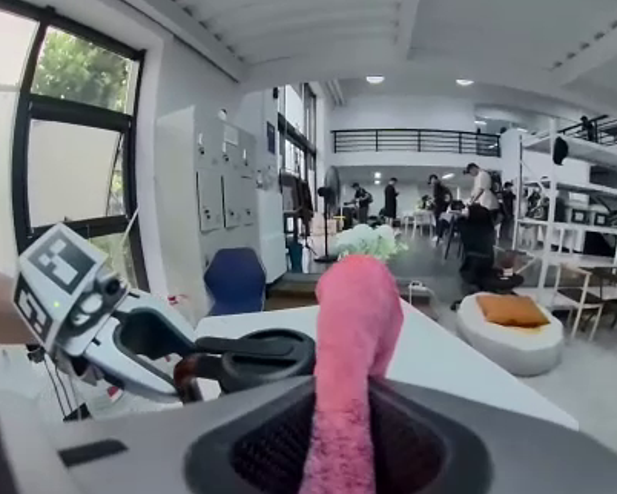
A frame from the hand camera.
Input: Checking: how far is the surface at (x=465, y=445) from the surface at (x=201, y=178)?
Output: About 1.9 m.
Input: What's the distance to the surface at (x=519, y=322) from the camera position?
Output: About 1.2 m.
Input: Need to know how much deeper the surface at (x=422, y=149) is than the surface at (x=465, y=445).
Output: About 4.4 m.
